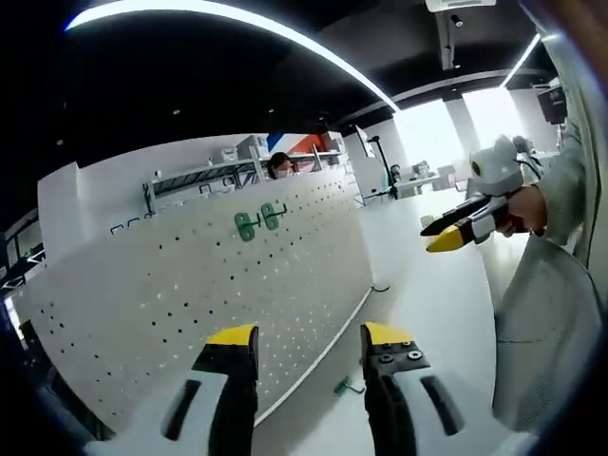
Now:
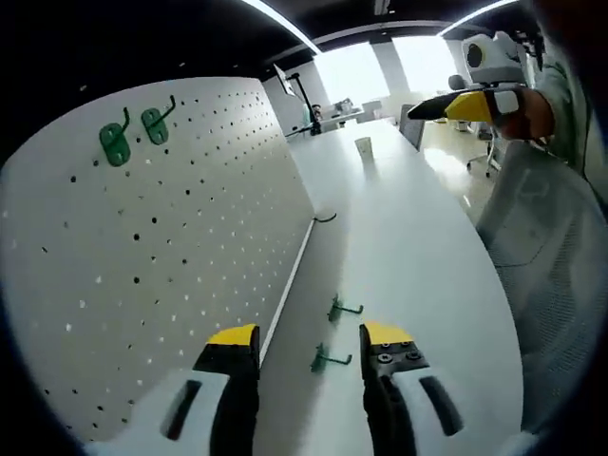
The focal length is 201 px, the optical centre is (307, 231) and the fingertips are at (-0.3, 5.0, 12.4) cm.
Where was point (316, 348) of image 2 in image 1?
[342, 378]
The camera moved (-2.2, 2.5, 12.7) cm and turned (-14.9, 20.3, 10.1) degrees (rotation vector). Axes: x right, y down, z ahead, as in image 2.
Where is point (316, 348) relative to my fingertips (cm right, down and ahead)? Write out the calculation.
Same point in image 1: (342, 378)
Lens distortion: too large to triangulate
Depth ~ 22.2 cm
Right of the camera ~ 1.1 cm
Down from the camera ~ 14.7 cm
From the fingertips = (right, down, depth) - fingertips = (1.1, 14.7, 22.2) - (-0.3, 5.0, 12.4) = (1.4, 9.7, 9.8) cm
Between the fingers? no
